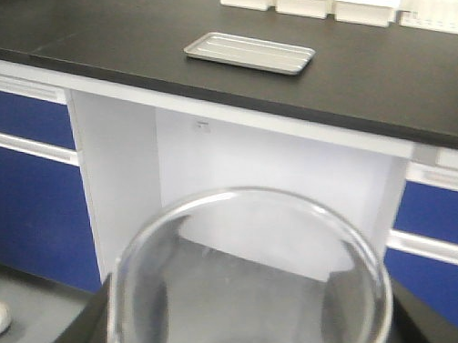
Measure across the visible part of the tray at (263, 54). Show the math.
True span ≈ 24.5 cm
Edge pixels: (192, 43), (307, 62)
Apparent span = √((307 - 192)² + (62 - 43)²) = 117 px
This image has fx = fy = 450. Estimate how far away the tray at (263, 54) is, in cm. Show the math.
Depth = focal length × true span / apparent span = 450 × 24.5 / 117 = 94.2 cm
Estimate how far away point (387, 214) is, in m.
0.859
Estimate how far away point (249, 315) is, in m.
0.118
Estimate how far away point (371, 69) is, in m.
0.886
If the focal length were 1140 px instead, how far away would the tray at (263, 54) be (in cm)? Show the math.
Depth = focal length × true span / apparent span = 1140 × 24.5 / 117 = 238.7 cm
